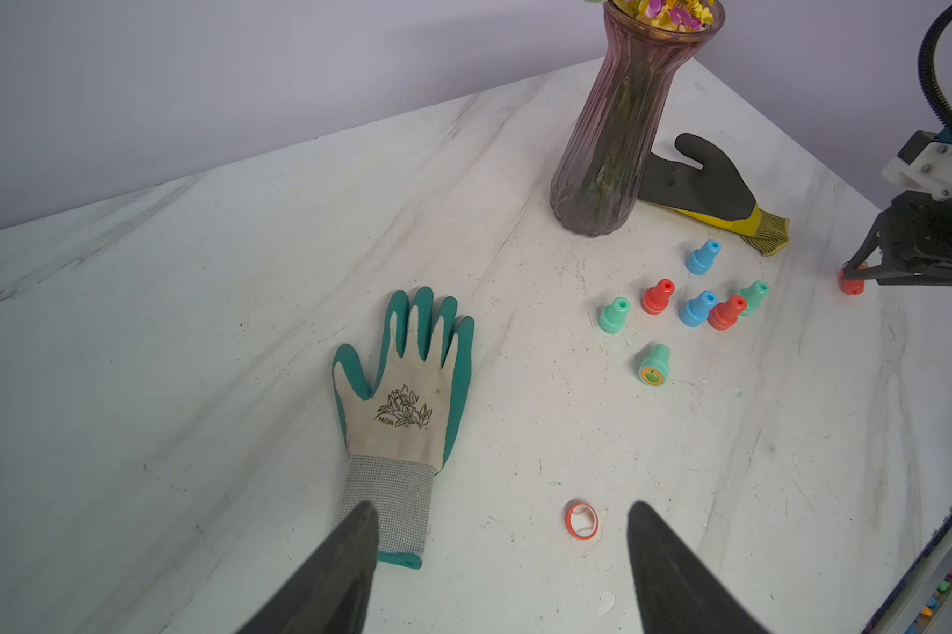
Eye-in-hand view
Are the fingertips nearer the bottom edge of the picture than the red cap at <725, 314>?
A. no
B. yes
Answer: B. yes
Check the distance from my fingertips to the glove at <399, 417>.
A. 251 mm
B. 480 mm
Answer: A. 251 mm
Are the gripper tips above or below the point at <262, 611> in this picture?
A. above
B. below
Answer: A. above
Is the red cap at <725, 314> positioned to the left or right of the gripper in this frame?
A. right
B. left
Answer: A. right
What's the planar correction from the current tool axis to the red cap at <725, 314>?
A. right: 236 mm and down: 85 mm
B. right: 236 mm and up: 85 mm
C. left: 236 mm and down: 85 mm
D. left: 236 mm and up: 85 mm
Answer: A. right: 236 mm and down: 85 mm
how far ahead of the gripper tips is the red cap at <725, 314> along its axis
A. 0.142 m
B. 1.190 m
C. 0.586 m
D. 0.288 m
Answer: D. 0.288 m
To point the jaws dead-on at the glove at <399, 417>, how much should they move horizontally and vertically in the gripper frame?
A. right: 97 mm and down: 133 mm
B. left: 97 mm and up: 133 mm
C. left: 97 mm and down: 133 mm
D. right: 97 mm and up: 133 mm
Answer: C. left: 97 mm and down: 133 mm
